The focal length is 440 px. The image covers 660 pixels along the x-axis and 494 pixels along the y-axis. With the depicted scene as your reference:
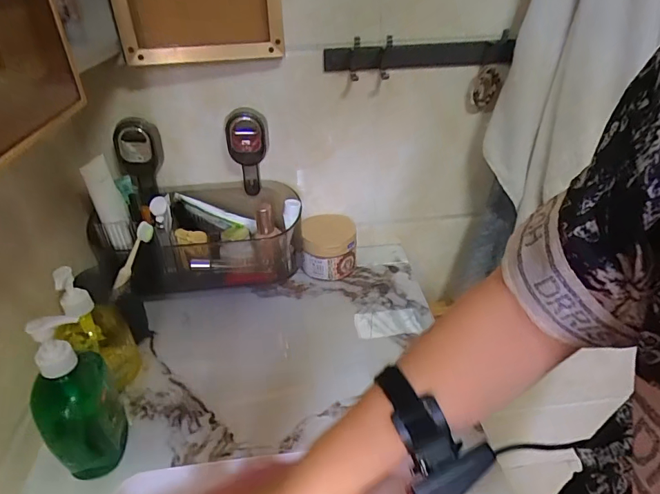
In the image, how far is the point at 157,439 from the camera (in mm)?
502

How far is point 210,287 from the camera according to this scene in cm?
69.3

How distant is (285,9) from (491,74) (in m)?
0.318

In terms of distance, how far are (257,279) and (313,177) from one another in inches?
7.79

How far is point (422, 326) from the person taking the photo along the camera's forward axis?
655mm

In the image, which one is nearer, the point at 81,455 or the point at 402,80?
the point at 81,455

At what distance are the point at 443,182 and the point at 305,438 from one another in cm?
49.0

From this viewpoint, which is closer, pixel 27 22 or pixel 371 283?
pixel 27 22

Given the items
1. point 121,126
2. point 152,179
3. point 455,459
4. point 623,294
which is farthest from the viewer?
point 152,179

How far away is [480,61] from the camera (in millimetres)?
660

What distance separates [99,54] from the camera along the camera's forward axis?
59.4 centimetres

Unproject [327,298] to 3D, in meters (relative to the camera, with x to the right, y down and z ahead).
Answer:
(-0.004, 0.083, 0.709)

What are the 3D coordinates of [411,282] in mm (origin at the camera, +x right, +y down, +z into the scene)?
(136, 60, 734)

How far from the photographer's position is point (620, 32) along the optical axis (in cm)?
53.8

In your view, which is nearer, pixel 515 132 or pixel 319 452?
pixel 319 452

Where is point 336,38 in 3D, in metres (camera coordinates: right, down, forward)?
(0.010, -0.304, 0.639)

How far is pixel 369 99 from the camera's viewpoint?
0.670m

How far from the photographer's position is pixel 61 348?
0.407m

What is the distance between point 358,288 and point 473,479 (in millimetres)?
419

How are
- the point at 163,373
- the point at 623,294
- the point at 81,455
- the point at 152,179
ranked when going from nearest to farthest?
the point at 623,294, the point at 81,455, the point at 163,373, the point at 152,179

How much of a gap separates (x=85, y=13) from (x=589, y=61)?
2.127 feet

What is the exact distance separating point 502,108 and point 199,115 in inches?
18.10

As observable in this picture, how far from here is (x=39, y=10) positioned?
36.0cm
